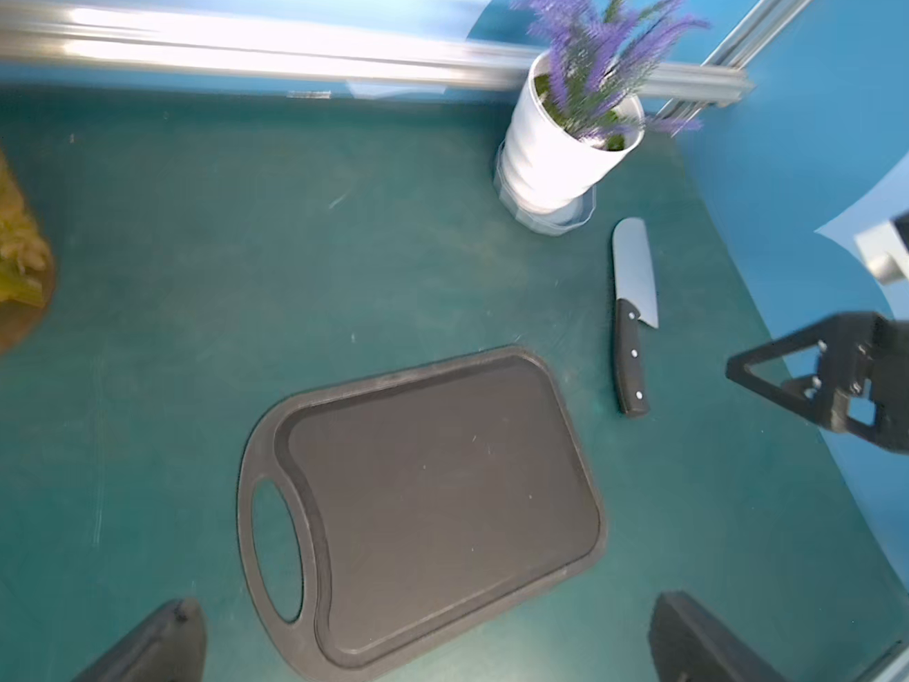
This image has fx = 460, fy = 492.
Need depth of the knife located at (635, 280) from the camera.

About 549 mm.

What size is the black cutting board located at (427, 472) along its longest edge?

About 304 mm.

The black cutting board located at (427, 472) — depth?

About 392 mm.

